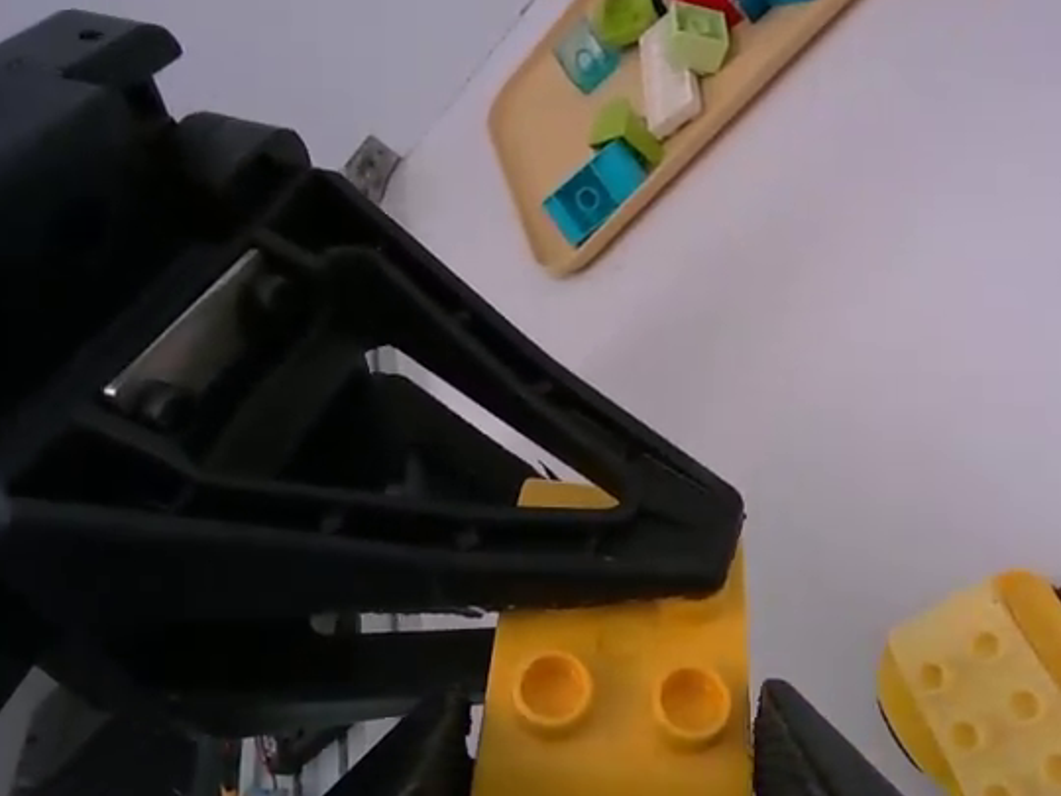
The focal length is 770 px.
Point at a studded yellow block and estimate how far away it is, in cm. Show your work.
Location: (617, 747)
Endpoints: (482, 727), (749, 727)
Apparent size = 749 - 482 = 267 px
Actual size ≈ 2.9 cm
Distance = focal length · actual size / apparent size = 770 · 2.9 / 267 = 8.4 cm
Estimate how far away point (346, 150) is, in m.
0.774
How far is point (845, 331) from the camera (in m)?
0.314
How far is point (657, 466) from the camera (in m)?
0.099
